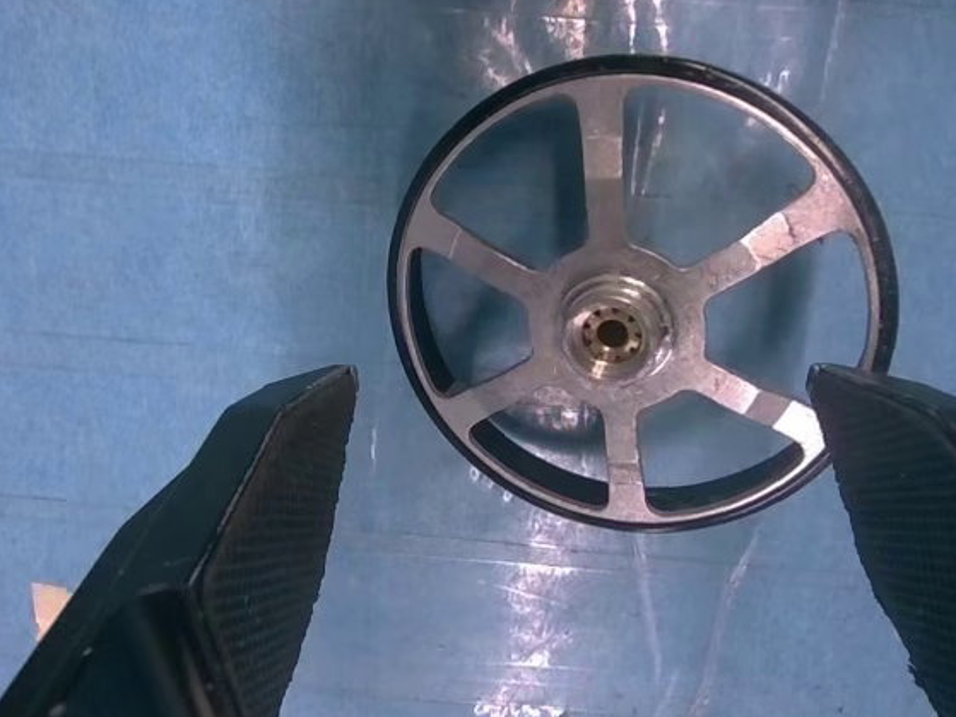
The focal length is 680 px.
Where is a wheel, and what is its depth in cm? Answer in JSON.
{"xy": [616, 320], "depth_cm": 11.4}
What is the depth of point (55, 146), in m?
0.134
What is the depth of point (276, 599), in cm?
7.2
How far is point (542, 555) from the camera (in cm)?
15.8
